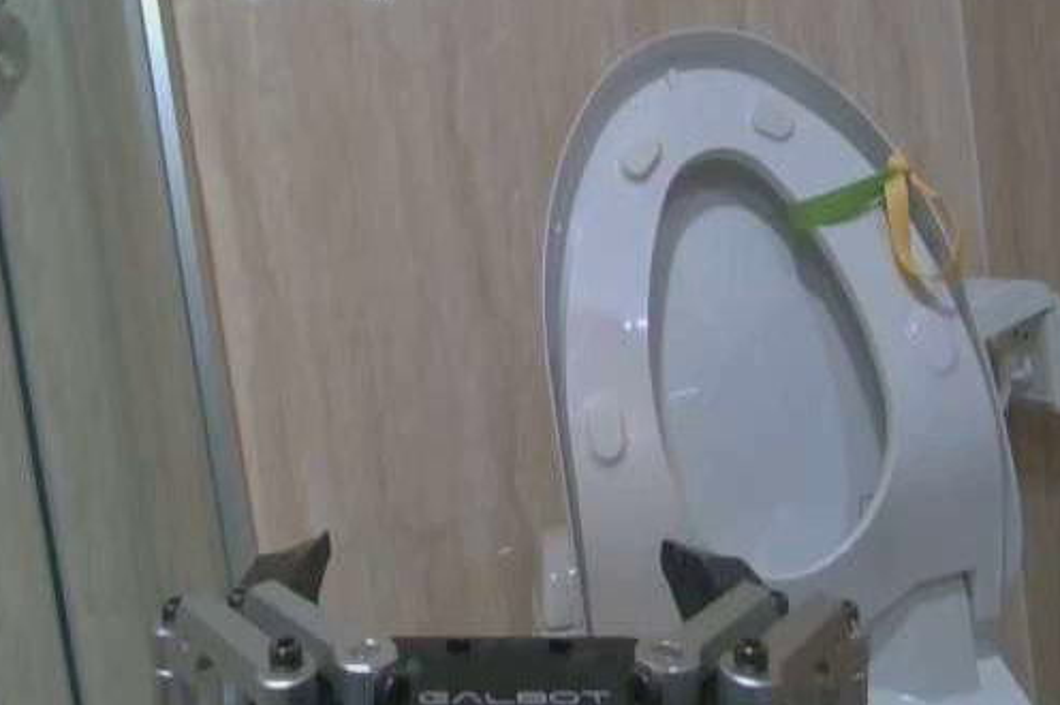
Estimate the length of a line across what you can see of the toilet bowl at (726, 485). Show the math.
True span ≈ 38.6 cm
Opposite edges: (570, 529), (1000, 408)
Span in the image = √((1000 - 570)² + (529 - 408)²) = 447 px
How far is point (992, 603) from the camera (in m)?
0.624
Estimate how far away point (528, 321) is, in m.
0.971
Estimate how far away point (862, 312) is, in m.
0.630
